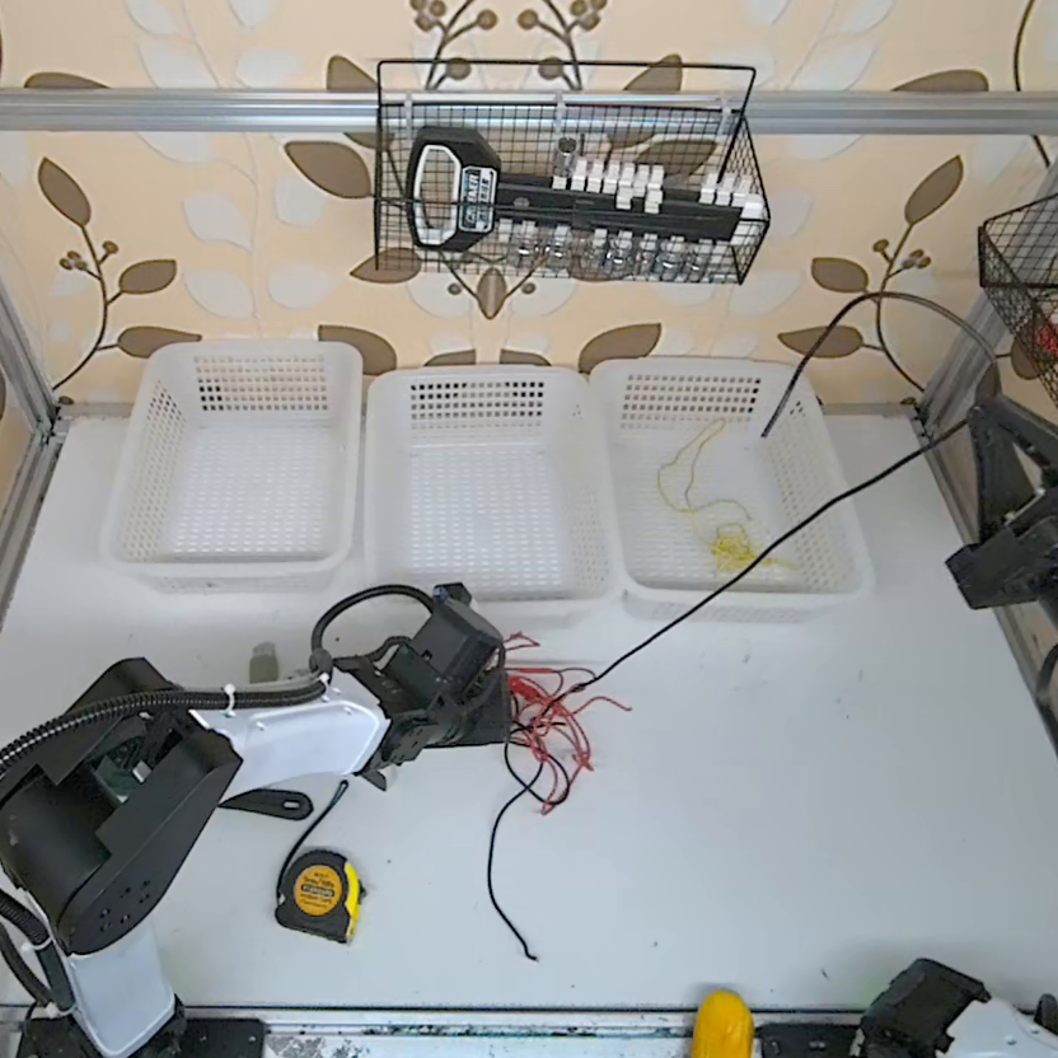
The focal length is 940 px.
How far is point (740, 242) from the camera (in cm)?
86.0
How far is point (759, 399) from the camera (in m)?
1.142
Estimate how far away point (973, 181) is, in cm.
100.3
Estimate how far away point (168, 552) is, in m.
1.079
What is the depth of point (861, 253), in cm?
107.2
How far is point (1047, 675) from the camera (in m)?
0.464
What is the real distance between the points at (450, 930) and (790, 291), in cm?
81.0
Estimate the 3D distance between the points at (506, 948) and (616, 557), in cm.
37.9
